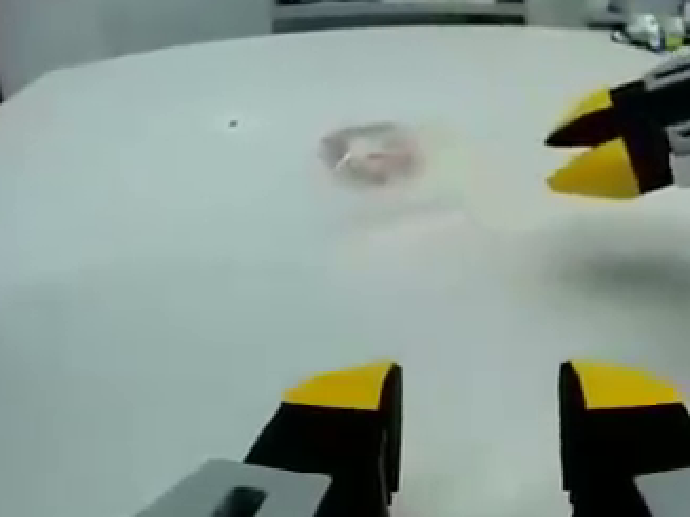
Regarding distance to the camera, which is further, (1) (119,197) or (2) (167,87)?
(2) (167,87)

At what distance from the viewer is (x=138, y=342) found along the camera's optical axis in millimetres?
211

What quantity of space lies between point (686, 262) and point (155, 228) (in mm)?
358

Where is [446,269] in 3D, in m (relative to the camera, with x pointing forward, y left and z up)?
(0.250, -0.057, -0.006)

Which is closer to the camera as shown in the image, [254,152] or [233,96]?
[254,152]

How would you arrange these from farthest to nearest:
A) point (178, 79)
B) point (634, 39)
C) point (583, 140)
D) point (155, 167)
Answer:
point (634, 39) → point (178, 79) → point (155, 167) → point (583, 140)

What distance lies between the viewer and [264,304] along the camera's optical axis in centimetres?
23.4

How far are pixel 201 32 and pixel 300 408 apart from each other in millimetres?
2246

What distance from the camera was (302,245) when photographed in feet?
0.901

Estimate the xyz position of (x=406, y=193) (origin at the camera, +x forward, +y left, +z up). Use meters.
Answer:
(0.322, -0.045, 0.048)

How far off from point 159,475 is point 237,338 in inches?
3.23

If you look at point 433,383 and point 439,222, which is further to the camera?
point 439,222

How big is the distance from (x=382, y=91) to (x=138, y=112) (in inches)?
12.54

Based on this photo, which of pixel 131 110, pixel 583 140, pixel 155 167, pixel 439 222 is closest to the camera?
pixel 583 140

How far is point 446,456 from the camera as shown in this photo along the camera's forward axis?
0.519 ft

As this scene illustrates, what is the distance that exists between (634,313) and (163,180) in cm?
35.3

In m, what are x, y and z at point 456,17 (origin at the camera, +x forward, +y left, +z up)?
(1.874, -0.496, 1.154)

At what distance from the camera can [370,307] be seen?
0.229 meters

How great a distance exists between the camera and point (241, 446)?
0.549 feet

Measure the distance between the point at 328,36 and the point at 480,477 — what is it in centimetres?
91.8

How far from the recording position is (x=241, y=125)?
1.462 ft

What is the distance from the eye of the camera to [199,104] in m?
0.511

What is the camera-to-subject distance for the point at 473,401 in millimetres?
177
